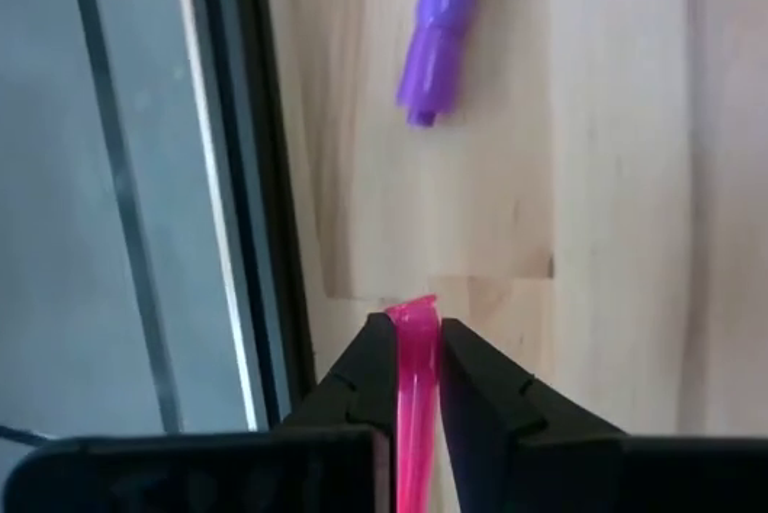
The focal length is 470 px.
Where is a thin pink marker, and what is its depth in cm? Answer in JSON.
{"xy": [413, 316], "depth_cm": 10.2}
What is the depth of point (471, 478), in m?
0.075
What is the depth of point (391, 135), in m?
0.164
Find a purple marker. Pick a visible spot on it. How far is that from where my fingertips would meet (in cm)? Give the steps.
Where the fingertips would meet: pixel (423, 338), depth ≈ 11.0 cm
Purple marker: pixel (426, 96), depth ≈ 14.1 cm
Forward = object depth − fingertip depth = 14.1 − 11.0 = 3.1 cm
Right of the fingertips ≈ 0.4 cm
Down from the fingertips ≈ -6.7 cm
Straight-line distance = √(forward² + right² + down²) = √(3.1² + 0.4² + (-6.7)²) = 7.4 cm
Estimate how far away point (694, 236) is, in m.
0.135
